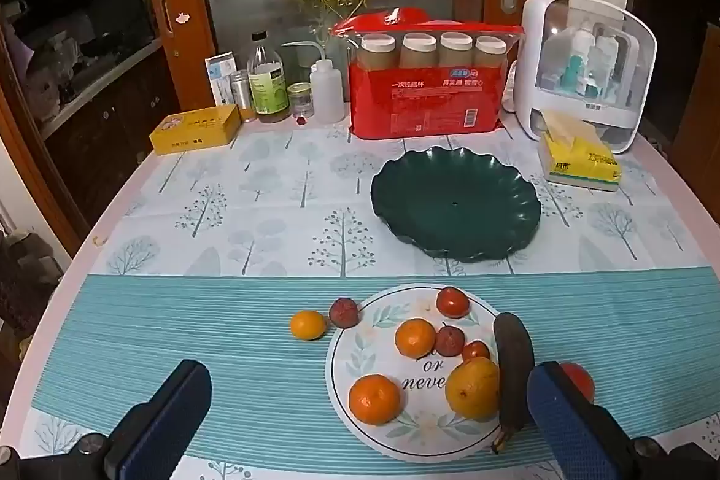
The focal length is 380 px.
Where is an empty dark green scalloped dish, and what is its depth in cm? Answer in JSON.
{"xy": [456, 204], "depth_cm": 53.1}
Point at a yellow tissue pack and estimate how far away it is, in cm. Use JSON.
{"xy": [579, 157], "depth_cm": 53.2}
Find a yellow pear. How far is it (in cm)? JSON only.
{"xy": [473, 387], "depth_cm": 30.2}
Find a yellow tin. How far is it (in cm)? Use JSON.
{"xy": [196, 129], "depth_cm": 67.9}
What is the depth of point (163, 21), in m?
0.66
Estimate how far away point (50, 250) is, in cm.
115.5
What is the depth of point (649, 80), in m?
0.51
